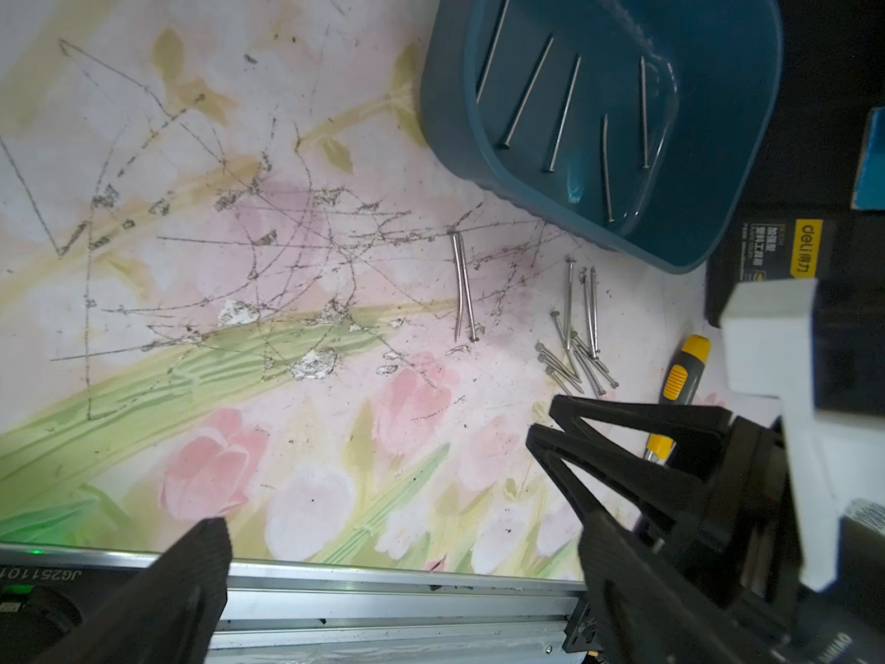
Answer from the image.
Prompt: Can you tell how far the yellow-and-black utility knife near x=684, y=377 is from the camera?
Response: about 393 millimetres

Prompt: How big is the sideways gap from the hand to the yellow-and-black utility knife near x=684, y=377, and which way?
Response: right: 293 millimetres

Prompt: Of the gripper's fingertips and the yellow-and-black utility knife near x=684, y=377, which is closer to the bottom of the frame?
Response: the gripper's fingertips

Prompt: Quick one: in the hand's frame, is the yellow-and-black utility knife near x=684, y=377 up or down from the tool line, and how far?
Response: down: 134 millimetres

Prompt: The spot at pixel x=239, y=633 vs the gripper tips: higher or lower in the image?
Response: lower

